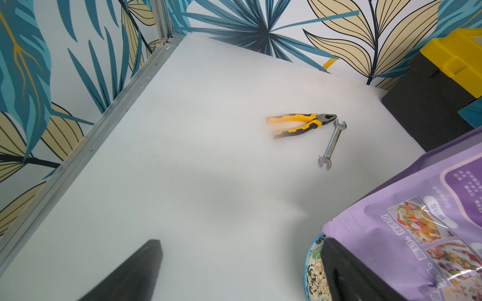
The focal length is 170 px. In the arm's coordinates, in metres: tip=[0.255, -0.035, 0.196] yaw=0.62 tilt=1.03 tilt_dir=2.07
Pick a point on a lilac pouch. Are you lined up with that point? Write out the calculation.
Lilac pouch: pixel (410, 229)
Spot straight below the gripper: (217, 254)
Offset right in the picture ≈ 0.178 m
Offset up in the picture ≈ 0.017 m
Picture right, in the arm's axes = (cos(yaw), sin(yaw)) = (cos(0.62), sin(0.62)) = (0.814, 0.581)
Picture up, in the arm's axes = (-sin(yaw), cos(yaw)) = (-0.581, 0.814)
Move = offset right * picture right + offset up * picture up = 0.178 * (0.814, 0.581) + 0.017 * (-0.581, 0.814) = (0.135, 0.117) m
Target = tip + move = (0.255, -0.035) + (0.135, 0.117) = (0.390, 0.082) m
Length of the move = sqrt(0.135^2 + 0.117^2) = 0.179 m
Lined up (within 0.02 m)? 0.179 >= 0.02, so no
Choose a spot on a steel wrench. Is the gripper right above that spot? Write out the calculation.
Steel wrench: pixel (323, 160)
Spot straight below the gripper: (217, 254)
Offset right in the picture ≈ 0.209 m
Offset up in the picture ≈ 0.159 m
Picture right, in the arm's axes = (cos(yaw), sin(yaw)) = (cos(0.62), sin(0.62)) = (0.814, 0.581)
Picture up, in the arm's axes = (-sin(yaw), cos(yaw)) = (-0.581, 0.814)
Move = offset right * picture right + offset up * picture up = 0.209 * (0.814, 0.581) + 0.159 * (-0.581, 0.814) = (0.078, 0.251) m
Target = tip + move = (0.255, -0.035) + (0.078, 0.251) = (0.333, 0.216) m
Length of the move = sqrt(0.078^2 + 0.251^2) = 0.263 m
Lined up (within 0.02 m)? 0.263 >= 0.02, so no
